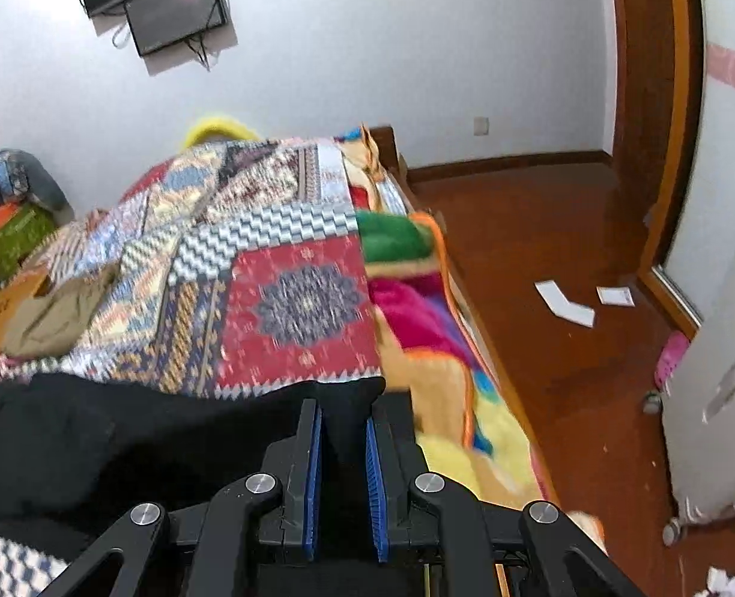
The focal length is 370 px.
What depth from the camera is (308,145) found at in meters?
0.70

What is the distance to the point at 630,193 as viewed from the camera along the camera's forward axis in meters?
1.52

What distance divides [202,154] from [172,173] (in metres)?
0.11

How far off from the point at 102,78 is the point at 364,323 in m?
1.72

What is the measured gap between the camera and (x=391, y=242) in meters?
0.46

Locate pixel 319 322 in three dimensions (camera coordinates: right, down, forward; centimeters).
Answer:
(-4.9, 2.5, 38.3)

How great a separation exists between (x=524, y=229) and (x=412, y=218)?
107.6cm

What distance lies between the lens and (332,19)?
4.012 feet

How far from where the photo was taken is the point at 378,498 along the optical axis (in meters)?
0.07

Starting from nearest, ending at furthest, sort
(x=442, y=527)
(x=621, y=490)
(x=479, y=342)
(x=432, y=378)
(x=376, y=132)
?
(x=442, y=527) < (x=432, y=378) < (x=479, y=342) < (x=621, y=490) < (x=376, y=132)

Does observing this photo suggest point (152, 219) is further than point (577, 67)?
No

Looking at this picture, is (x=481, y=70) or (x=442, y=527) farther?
(x=481, y=70)

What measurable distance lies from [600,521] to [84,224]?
171.7 centimetres

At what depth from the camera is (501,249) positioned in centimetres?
130.3

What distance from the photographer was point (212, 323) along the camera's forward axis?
0.39 m

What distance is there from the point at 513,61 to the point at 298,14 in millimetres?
1003

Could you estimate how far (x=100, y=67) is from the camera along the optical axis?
108.5 centimetres

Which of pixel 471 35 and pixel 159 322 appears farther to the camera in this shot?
pixel 471 35

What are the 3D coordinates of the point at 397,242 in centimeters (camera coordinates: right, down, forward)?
(3.7, -6.9, 45.8)

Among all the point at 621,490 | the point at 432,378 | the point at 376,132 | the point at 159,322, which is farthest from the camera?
the point at 376,132

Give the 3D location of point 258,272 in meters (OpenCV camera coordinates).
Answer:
(-0.131, -0.032, 0.435)

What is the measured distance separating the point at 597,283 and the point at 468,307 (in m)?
0.81

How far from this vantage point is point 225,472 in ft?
0.49
